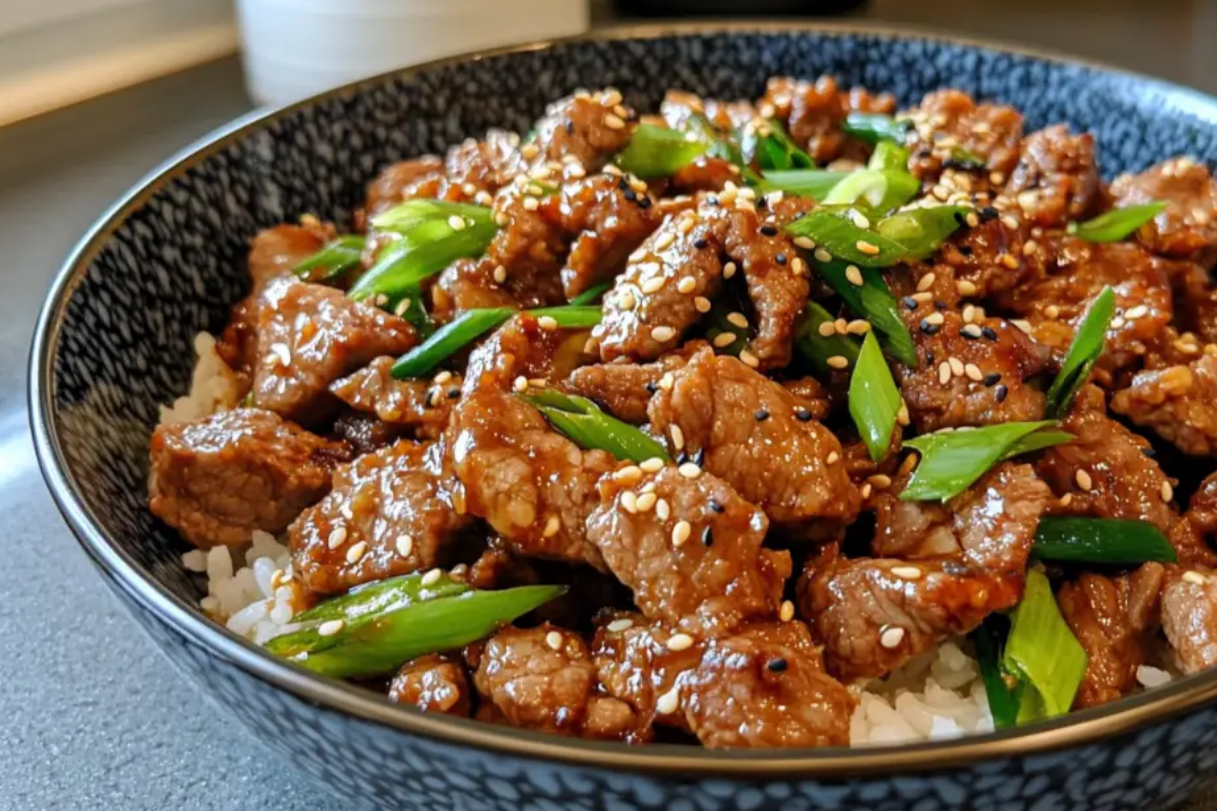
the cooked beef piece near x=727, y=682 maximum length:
3.5 centimetres
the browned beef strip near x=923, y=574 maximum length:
3.8 centimetres
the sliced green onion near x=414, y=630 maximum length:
4.2 centimetres
